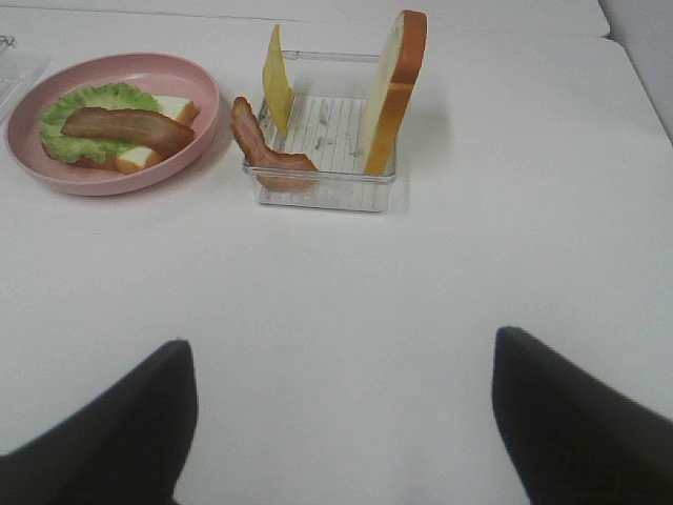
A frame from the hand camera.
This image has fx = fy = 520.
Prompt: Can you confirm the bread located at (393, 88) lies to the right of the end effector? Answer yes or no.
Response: Yes

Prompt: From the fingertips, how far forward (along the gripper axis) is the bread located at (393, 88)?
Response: 33.6 centimeters

